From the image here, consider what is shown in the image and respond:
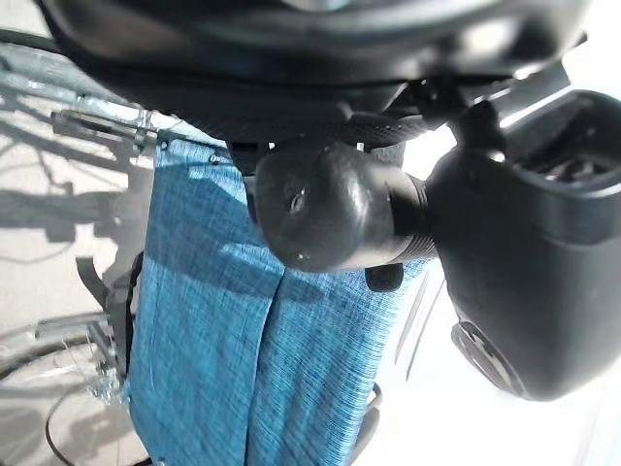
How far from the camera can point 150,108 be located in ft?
0.212

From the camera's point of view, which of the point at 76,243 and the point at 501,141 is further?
the point at 76,243

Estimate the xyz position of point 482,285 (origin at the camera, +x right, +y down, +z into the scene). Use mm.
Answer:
(35, 9, 66)

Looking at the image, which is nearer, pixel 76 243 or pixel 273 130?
pixel 273 130

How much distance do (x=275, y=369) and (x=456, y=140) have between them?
9.43 inches

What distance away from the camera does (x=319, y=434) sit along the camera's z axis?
0.217m

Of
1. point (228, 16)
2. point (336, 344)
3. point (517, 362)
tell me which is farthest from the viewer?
point (336, 344)

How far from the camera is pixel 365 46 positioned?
48mm

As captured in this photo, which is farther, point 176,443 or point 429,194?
point 176,443

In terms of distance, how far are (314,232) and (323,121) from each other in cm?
2.5

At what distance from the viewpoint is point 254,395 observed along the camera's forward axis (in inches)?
10.33

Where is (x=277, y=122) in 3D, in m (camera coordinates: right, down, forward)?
(-0.011, -0.028, 0.068)

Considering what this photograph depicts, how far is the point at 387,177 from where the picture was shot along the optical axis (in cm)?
7.1

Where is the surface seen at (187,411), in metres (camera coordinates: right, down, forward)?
(-0.149, 0.181, 0.318)

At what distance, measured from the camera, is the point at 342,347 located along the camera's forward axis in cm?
21.6

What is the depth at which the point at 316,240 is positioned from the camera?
6.5cm

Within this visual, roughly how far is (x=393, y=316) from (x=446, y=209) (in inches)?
5.70

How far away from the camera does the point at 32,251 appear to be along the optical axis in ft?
1.997

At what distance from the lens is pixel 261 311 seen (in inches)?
10.25

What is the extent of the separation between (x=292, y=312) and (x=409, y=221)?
0.189m

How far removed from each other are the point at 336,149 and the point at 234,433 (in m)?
0.301

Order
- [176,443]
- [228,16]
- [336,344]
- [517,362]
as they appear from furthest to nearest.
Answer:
[176,443], [336,344], [517,362], [228,16]

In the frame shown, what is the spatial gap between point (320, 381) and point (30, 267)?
72.8cm
